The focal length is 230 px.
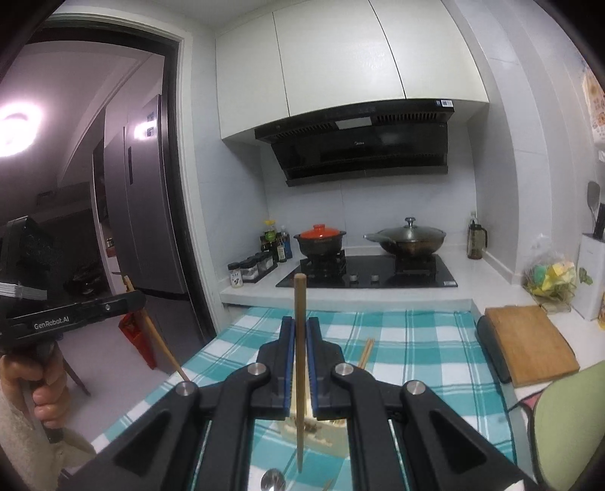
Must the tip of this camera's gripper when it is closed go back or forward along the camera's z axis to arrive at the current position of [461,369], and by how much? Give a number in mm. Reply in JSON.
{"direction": "forward", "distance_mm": 284}

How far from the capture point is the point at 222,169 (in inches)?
40.02

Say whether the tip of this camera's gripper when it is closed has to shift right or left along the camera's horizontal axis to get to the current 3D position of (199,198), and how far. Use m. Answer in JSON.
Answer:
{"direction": "left", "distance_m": 0.413}

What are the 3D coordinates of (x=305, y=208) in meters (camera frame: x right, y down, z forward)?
(0.041, -0.308, 1.336)

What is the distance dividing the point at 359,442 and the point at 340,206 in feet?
4.21

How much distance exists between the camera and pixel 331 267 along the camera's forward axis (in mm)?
1046

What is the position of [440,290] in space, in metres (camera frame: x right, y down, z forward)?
(0.501, 0.103, 0.706)

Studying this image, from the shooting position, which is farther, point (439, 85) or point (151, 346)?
point (151, 346)

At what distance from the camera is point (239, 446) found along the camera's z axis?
4.4cm

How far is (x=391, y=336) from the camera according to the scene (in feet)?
2.02

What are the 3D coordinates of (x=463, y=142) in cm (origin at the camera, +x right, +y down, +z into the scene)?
(87.3, -63.2, 88.3)

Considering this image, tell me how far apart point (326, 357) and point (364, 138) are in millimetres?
1081

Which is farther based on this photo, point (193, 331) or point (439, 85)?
point (193, 331)

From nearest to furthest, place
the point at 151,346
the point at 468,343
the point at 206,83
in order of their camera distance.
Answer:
the point at 468,343 → the point at 206,83 → the point at 151,346

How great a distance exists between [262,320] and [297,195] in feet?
2.61

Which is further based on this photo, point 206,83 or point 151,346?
point 151,346

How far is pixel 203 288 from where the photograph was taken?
94.0cm

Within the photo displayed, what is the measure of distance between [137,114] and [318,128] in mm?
1005

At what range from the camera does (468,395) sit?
33.4 cm

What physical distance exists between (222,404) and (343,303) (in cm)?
75.5

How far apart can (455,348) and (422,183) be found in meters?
0.89

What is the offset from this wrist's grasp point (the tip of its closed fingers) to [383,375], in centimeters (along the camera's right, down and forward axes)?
(20.0, 23.3, 34.6)

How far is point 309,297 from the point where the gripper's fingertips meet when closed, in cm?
71.6

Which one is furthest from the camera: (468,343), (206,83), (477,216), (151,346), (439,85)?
(151,346)

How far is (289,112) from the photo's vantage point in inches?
32.89

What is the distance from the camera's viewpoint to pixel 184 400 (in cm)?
6.0

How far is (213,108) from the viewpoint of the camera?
2.962 feet
